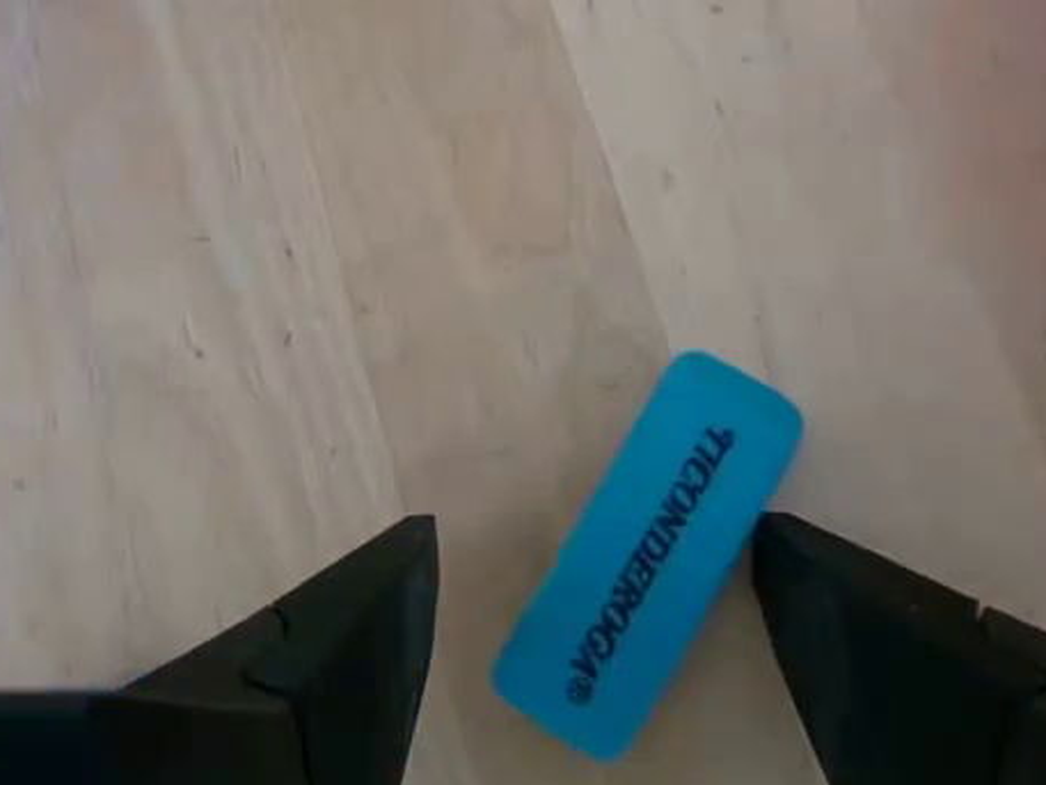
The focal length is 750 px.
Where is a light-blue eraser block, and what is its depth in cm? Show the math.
Pixel: (591, 660)
Edges: (548, 728), (753, 381)
Apparent span = √((753 - 548)² + (728 - 381)²) = 403 px
Physical span ≈ 5.3 cm
Depth = focal length × physical span / apparent span = 750 × 5.3 / 403 = 9.9 cm
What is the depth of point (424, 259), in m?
0.120
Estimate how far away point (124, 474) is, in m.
0.122
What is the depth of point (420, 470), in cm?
11.5
